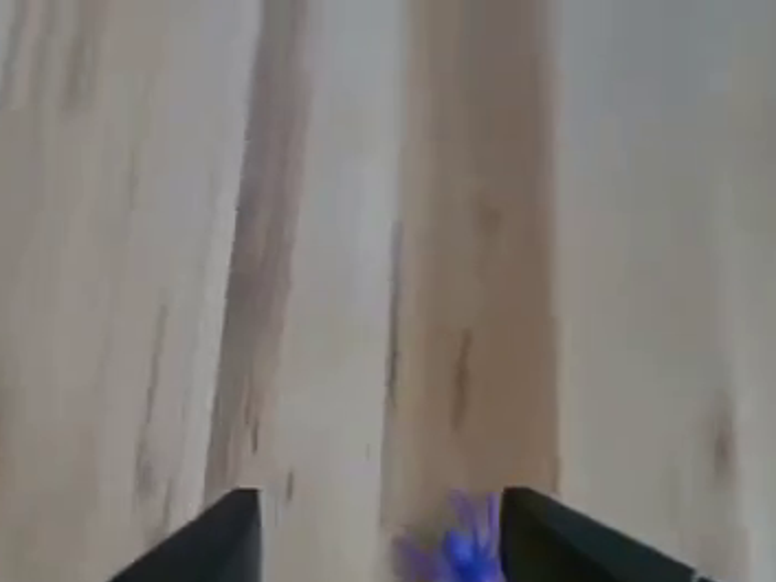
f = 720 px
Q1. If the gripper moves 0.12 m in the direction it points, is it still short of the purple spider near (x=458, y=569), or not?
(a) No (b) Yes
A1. a

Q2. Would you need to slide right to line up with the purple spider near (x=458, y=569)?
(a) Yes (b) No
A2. a

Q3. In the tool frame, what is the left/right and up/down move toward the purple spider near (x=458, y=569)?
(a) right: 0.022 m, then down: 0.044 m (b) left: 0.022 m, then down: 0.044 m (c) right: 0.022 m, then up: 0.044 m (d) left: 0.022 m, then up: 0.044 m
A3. a

